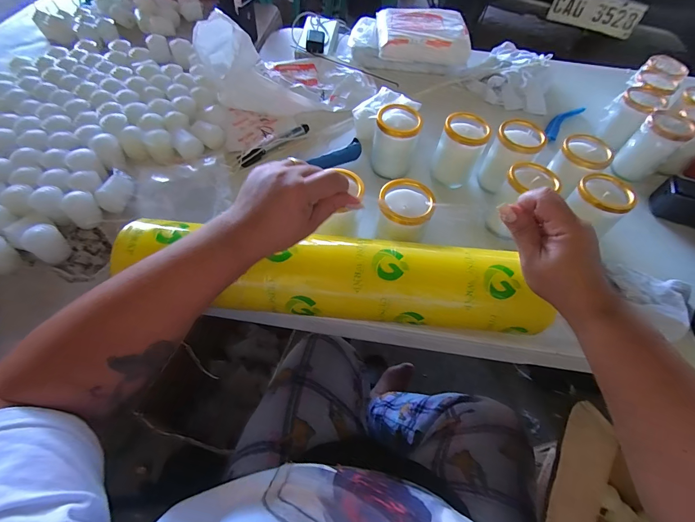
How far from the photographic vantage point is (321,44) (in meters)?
0.741

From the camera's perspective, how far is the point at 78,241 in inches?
18.27

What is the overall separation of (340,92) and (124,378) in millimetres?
619

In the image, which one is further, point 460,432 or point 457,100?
point 457,100

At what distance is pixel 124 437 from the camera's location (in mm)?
914

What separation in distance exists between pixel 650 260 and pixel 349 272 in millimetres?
473

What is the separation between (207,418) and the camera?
96.4 cm

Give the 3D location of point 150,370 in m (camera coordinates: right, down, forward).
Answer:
(-0.166, 0.092, 0.287)

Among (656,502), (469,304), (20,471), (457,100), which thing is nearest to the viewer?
(20,471)

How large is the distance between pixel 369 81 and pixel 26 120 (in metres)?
0.581

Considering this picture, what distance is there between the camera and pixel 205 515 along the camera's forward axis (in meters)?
0.240

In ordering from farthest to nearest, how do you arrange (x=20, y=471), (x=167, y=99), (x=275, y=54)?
(x=275, y=54) → (x=167, y=99) → (x=20, y=471)

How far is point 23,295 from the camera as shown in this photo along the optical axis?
420mm

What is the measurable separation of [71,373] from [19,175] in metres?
0.396

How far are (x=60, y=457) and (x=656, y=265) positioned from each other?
27.94 inches

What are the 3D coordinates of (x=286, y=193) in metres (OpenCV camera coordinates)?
(-0.051, -0.057, 0.285)

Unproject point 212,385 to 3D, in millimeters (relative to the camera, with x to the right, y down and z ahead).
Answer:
(-387, 355, 974)

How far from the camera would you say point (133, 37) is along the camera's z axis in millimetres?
804

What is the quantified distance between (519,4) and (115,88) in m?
2.125

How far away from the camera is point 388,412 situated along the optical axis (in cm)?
73.3

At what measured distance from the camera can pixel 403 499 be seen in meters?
0.283

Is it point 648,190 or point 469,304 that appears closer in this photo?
point 469,304

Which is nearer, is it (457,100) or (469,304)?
(469,304)
